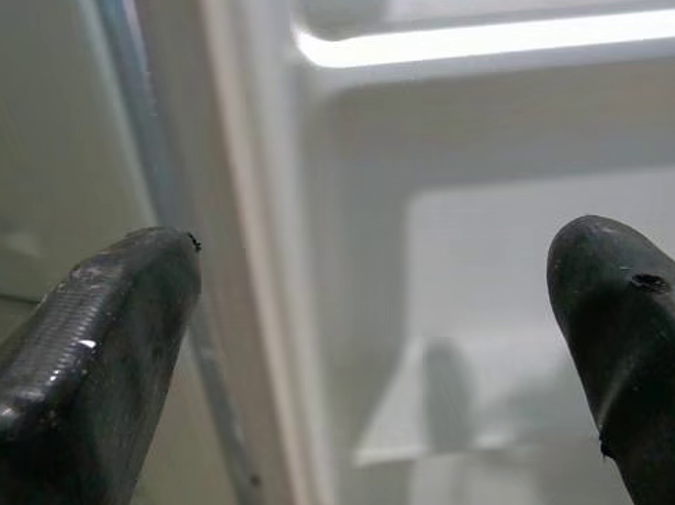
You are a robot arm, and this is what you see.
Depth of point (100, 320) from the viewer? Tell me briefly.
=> Maybe 0.067 metres.
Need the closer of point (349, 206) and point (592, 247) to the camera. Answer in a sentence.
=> Point (592, 247) is closer to the camera.
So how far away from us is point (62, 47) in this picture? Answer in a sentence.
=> It's roughly 0.243 metres from the lens.
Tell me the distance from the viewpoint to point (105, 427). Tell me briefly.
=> 0.068 metres, roughly.
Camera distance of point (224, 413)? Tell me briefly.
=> 0.397 metres, roughly.
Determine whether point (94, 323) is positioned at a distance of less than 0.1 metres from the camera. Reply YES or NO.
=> YES
